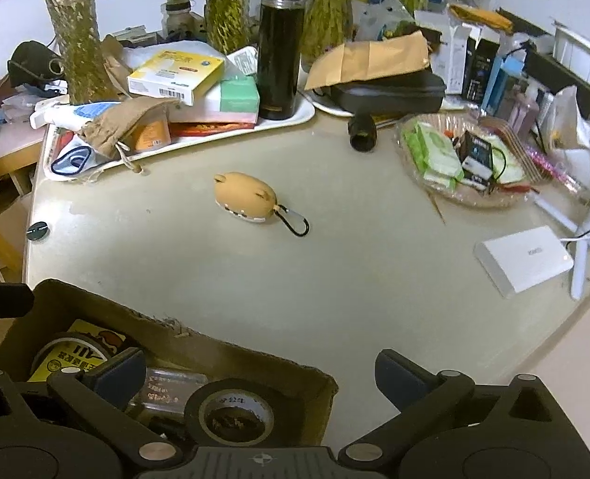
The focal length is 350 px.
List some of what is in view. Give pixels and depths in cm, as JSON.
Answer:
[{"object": "open cardboard box", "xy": [153, 325], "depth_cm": 22.0}, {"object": "small black cylinder", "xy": [363, 131], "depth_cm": 48.8}, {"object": "white tray", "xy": [290, 121], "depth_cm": 52.2}, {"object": "tan dog-shaped case", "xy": [248, 199], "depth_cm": 35.1}, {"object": "yellow-labelled tape roll", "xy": [79, 354], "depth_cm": 21.7}, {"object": "black tape roll", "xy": [236, 413], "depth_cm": 22.7}]

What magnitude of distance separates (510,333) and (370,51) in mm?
455

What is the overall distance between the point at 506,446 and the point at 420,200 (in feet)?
1.40

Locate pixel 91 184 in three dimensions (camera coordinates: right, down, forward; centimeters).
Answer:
(-27.0, -7.9, 41.2)

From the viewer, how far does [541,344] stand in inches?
12.59

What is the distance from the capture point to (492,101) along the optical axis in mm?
631

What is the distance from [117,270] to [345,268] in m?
0.24

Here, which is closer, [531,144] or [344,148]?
[344,148]

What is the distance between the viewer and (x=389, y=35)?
63.8 cm

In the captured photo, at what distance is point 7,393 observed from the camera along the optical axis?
55 mm

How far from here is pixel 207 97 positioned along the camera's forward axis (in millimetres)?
461

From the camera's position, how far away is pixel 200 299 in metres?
0.32

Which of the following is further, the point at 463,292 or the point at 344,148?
the point at 344,148

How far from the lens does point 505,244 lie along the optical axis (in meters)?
0.38

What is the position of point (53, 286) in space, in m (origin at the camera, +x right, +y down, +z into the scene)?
(-0.187, 0.034, 0.226)

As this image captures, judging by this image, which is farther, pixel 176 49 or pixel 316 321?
pixel 176 49

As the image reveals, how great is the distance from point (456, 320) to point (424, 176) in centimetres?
20.8

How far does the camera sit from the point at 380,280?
1.162 ft
